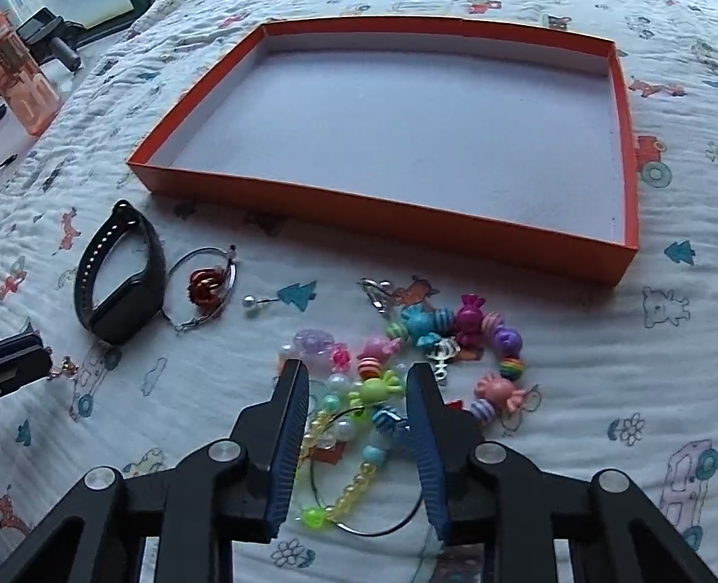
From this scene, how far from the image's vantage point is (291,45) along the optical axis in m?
0.327

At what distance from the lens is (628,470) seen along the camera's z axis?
0.126 meters

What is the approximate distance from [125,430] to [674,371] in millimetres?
257

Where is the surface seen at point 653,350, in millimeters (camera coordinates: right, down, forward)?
(127, 28, 147)

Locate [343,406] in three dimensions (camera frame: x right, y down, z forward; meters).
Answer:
(-0.006, 0.045, 0.158)

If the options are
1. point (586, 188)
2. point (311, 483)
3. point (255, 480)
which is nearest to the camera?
point (255, 480)

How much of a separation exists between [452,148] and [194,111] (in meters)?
0.202

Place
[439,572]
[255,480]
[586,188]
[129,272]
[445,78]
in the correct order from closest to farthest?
[255,480]
[439,572]
[586,188]
[129,272]
[445,78]

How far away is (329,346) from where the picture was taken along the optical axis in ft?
0.568

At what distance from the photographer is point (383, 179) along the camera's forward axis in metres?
0.225

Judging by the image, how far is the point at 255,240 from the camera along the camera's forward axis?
22.3 centimetres

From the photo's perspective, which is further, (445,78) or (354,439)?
(445,78)

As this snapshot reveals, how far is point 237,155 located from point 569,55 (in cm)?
25.1

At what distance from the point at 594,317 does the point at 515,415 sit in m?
0.056

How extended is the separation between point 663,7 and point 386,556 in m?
0.527

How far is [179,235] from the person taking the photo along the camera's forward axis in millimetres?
239

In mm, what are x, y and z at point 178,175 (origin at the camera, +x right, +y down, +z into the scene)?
(-109, -69, 229)

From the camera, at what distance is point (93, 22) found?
66.0 centimetres

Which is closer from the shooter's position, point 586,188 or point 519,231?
point 519,231

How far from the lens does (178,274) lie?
0.223 meters

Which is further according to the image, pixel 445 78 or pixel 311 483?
pixel 445 78

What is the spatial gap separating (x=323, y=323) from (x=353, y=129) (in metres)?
0.135

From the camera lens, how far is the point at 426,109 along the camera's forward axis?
249 mm
